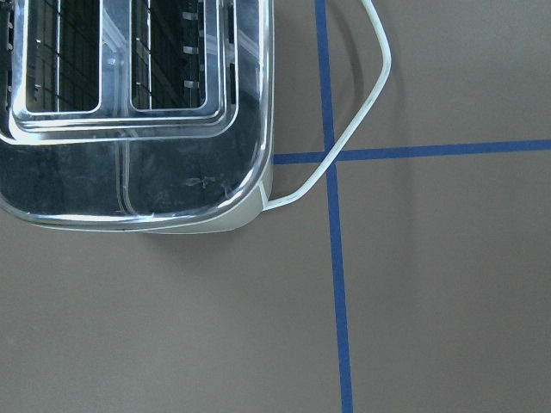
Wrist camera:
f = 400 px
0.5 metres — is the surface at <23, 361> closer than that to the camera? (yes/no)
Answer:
yes
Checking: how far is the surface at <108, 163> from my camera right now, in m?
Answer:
~0.19 metres
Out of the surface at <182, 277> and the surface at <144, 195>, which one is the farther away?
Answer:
the surface at <182, 277>
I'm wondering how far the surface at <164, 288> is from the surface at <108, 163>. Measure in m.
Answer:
~0.21 metres
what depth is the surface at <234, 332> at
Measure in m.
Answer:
~0.37 metres
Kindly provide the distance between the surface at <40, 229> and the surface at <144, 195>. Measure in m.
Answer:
~0.25 metres
